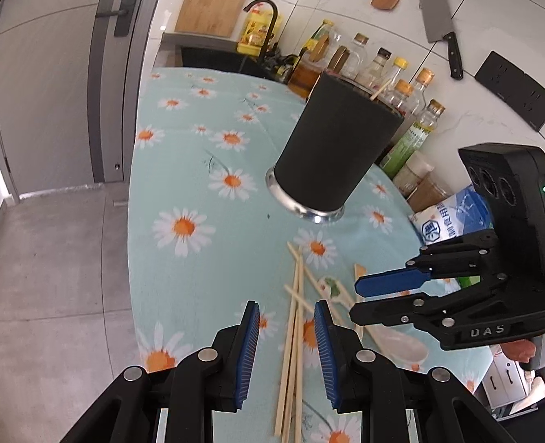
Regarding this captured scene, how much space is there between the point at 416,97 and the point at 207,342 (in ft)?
1.824

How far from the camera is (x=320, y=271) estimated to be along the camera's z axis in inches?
10.37

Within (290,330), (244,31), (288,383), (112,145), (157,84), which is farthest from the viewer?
(112,145)

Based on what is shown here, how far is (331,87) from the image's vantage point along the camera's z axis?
226 mm

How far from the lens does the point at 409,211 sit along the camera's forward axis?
17.07 inches

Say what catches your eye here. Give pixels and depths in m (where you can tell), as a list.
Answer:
- black utensil holder (341, 148): 0.252 m
- blue-and-white bag (451, 217): 0.359 m
- cleaver (440, 26)

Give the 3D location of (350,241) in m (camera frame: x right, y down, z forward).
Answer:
(0.101, 0.025, 0.316)

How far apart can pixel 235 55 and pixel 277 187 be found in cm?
93.3

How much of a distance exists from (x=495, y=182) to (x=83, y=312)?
127.9 cm

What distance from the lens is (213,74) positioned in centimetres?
59.9

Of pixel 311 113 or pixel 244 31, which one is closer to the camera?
pixel 311 113

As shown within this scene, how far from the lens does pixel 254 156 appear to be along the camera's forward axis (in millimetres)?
371

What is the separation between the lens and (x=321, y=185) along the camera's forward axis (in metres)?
0.289

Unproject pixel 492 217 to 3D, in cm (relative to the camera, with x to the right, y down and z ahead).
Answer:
(15.8, -0.8, 13.0)

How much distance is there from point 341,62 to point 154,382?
2.327 ft

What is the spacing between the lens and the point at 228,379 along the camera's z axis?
6.8 cm

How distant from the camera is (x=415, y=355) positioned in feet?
0.643

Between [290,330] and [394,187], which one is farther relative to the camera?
[394,187]
